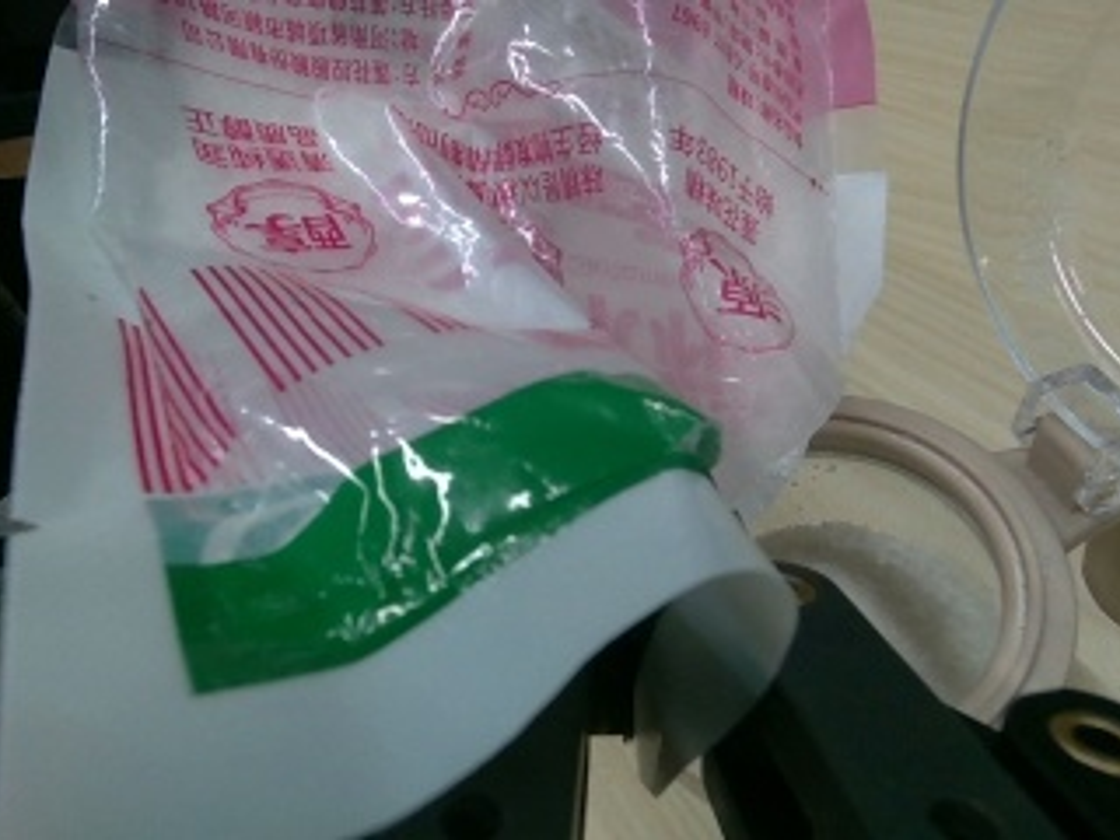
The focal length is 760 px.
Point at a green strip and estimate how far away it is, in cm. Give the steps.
Position in the image: (446, 509)
Edge pixels: (399, 448), (468, 585)
Size in pixels = √((468 − 399)² + (585 − 448)²) = 153 px
Real size ≈ 1.3 cm
Depth = focal length × real size / size in pixels = 760 × 1.3 / 153 = 6.5 cm
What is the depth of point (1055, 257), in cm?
12.4
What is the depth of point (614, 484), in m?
0.07
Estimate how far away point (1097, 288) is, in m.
0.26
